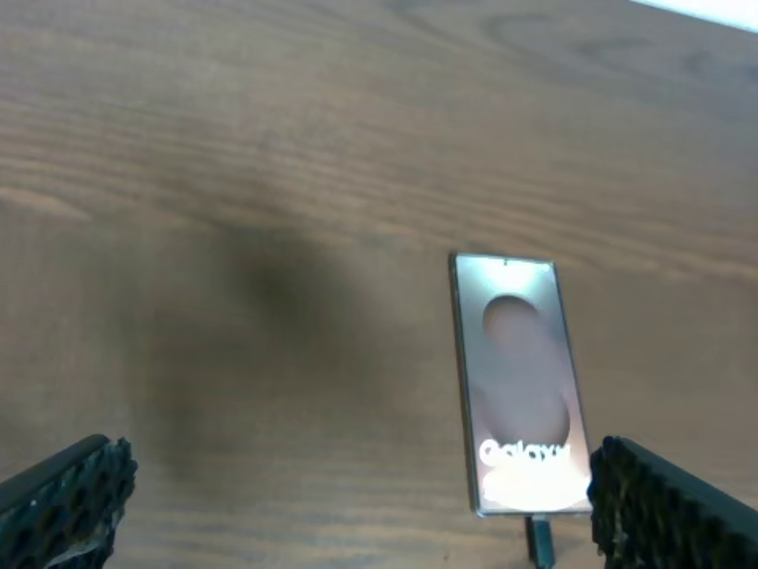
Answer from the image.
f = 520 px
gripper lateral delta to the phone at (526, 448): Right 9.7 cm.
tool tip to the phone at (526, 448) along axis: 15.6 cm.
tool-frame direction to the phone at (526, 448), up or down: Down.
